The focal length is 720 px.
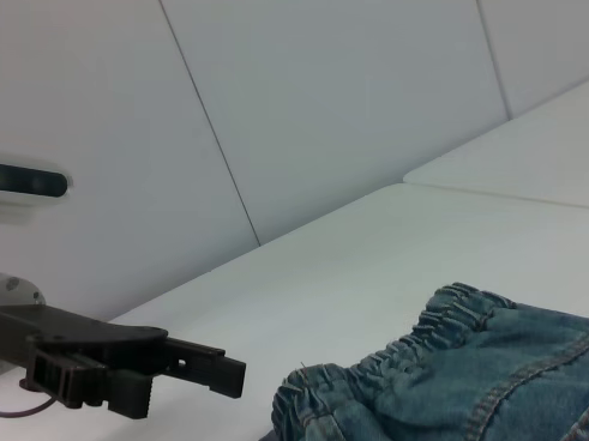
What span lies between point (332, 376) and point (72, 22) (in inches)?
20.94

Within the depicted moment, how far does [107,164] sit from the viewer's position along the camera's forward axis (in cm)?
81.3

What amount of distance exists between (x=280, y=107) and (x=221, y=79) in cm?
8.0

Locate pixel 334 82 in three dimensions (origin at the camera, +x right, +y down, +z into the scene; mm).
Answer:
(49, -171, 892)

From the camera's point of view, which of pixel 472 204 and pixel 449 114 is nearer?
pixel 472 204

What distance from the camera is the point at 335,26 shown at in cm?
87.3

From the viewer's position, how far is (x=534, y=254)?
596 mm

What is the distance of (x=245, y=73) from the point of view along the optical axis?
0.847 metres

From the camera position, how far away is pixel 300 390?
1.280 ft

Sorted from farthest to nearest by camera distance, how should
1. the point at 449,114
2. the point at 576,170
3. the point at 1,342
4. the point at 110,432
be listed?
the point at 449,114, the point at 576,170, the point at 110,432, the point at 1,342

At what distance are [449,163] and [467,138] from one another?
0.075 m

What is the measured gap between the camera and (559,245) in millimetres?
595

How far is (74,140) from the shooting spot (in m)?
0.793

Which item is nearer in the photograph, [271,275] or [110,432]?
[110,432]

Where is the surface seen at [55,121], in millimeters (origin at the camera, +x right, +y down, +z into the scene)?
(-255, -106, 780)

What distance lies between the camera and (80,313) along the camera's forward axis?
0.842 meters

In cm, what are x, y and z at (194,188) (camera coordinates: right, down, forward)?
(-11.8, -3.8, 86.1)

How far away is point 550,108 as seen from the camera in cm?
99.4

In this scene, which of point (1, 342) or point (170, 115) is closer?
point (1, 342)

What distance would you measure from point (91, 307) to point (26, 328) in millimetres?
444

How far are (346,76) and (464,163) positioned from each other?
0.604 ft

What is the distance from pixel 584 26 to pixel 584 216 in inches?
18.82

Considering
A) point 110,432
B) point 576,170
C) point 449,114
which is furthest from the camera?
point 449,114
